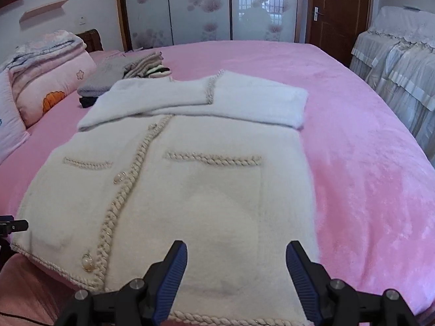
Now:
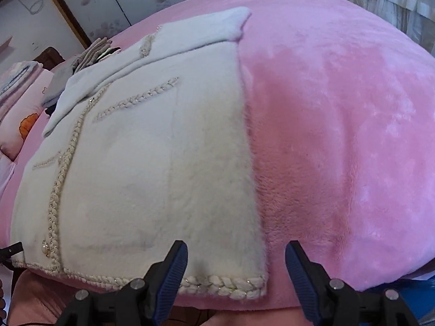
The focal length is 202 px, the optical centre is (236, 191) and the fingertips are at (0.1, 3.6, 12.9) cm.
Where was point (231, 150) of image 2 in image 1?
[306, 243]
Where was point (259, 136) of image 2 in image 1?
[320, 235]
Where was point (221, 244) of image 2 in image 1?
[288, 300]
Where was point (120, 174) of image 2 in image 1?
[208, 229]
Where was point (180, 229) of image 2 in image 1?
[262, 287]
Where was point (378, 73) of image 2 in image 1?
[396, 199]
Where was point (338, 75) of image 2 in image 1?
[372, 197]
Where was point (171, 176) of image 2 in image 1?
[259, 247]
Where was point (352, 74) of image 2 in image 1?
[381, 197]
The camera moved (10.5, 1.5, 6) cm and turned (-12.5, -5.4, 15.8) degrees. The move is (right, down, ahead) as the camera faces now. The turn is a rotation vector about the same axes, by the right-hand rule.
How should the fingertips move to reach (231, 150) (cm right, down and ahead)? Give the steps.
In image 1: (306, 243)
Lens distortion: small
Without the rotation = (306, 243) rotated by (12.5, 5.4, -15.8) degrees = (332, 176)
Shift in x = 332 - 231 = 101 px
Pixels from centre = 332 - 236 = 96 px
Depth = (focal length * move right - pixels from centre * move ahead) / shift = (202 * 10.5 - 96 * 6) / 101 = (2121 - 576) / 101 = 1545 / 101 = 15.3 cm
Right of the camera = (x - centre x) * depth / focal length = (231 - 236) * 15.3 / 202 = -0.4 cm
Down from the camera = (y - centre y) * depth / focal length = (150 - 191) * 15.3 / 202 = -3.1 cm
Offset = (right, down, depth) - fingertips = (-0.4, -3.1, 15.3) - (0.1, 3.6, 12.9) = (-0.5, -6.7, 2.4) cm
If I closed now, would that point be between the fingertips? no
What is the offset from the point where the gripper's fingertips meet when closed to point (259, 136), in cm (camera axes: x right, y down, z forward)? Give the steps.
In image 1: (320, 235)
Lens distortion: too large to triangulate
Estimated depth ~ 15.1 cm
Right of the camera = (x - centre x) * depth / focal length = (259 - 236) * 15.1 / 202 = 1.7 cm
Down from the camera = (y - centre y) * depth / focal length = (136 - 191) * 15.1 / 202 = -4.1 cm
Offset = (right, down, depth) - fingertips = (1.7, -4.1, 15.1) - (0.1, 3.6, 12.9) = (1.6, -7.7, 2.2) cm
If I closed now, would that point be between the fingertips? no
